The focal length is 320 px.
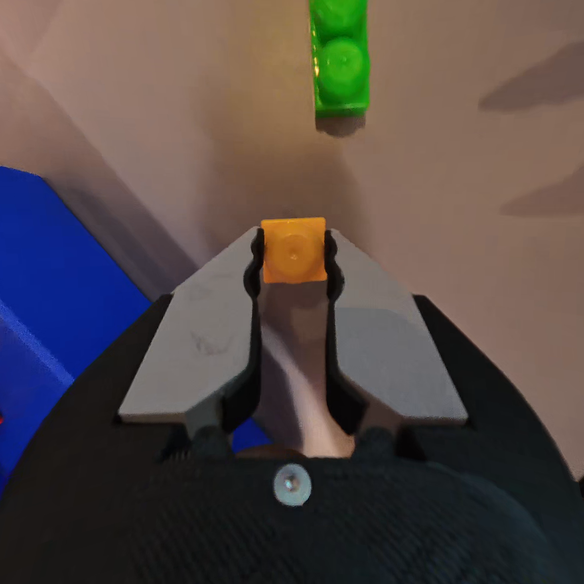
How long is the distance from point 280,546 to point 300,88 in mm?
216

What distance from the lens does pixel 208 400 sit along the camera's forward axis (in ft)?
0.225

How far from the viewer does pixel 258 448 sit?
0.224m

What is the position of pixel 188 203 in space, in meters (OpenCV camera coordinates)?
(-0.070, -0.061, 0.212)

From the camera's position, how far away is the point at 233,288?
0.097 m

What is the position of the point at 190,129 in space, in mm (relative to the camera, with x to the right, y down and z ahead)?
(-66, -106, 200)

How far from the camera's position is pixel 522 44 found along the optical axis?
0.176m

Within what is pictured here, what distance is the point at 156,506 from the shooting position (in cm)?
5.1

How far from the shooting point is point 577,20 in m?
0.171

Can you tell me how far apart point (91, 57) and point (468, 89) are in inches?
9.34

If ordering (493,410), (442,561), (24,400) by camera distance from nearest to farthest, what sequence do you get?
(442,561)
(493,410)
(24,400)

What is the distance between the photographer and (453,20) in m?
0.175

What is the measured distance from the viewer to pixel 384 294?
9.5 cm

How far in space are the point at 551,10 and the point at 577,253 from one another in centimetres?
14.7

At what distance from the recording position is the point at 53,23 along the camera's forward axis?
0.187 meters

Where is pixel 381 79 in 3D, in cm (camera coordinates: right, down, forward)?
(5.5, -13.2, 18.5)

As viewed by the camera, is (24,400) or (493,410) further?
(24,400)

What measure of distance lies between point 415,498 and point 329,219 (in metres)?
0.177

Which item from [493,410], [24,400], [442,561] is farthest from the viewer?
[24,400]

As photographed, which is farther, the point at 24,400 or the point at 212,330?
the point at 24,400

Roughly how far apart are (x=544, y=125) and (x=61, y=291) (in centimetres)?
28.6

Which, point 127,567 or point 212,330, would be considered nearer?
point 127,567

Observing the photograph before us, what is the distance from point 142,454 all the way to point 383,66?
0.224 metres
